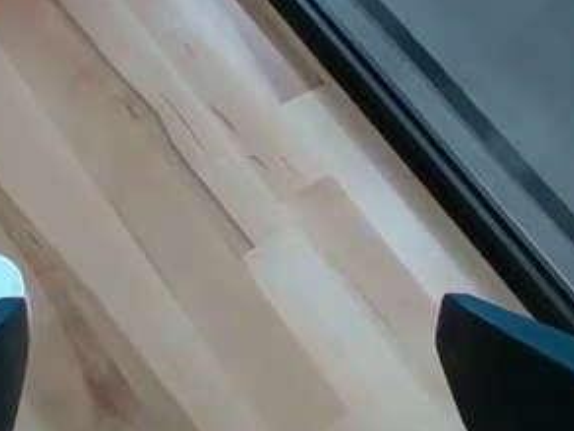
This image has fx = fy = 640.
From where the camera is, is the surface at (166, 376) the more distant one compared to the surface at (417, 231)? True or false?
False
please estimate depth for the surface at (551, 193)
A rough figure will do. Reply in plain English.
From the look of it, the surface at (551, 193) is 1739 mm from the camera.
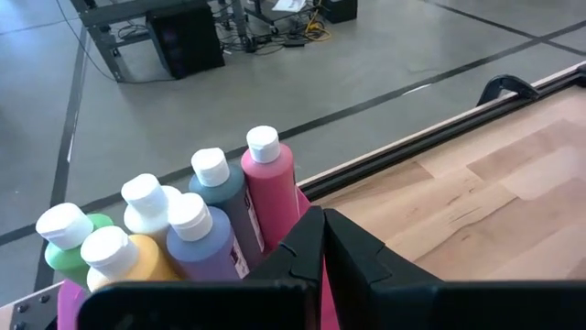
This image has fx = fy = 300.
From where the camera is, is the surface at (480, 308) the more distant one compared to the surface at (81, 145)? True or false?
False
please estimate depth for the surface at (69, 193)
A rough figure will do. Reply in plain English.
From the look of it, the surface at (69, 193) is 1625 mm from the camera.
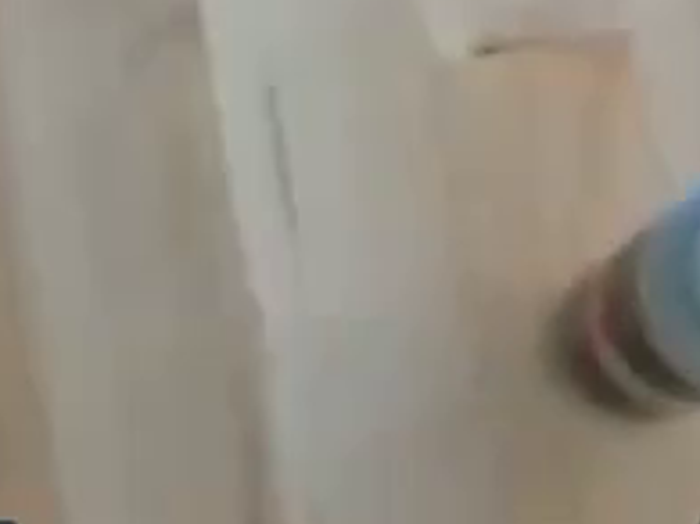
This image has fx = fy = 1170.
From where the camera is, is the surface at (350, 317) the more distant one compared to the surface at (647, 274)? True or false?
True
please estimate depth for the surface at (622, 159)
A rough figure will do. Reply in plain English.
From the look of it, the surface at (622, 159) is 251 mm from the camera.
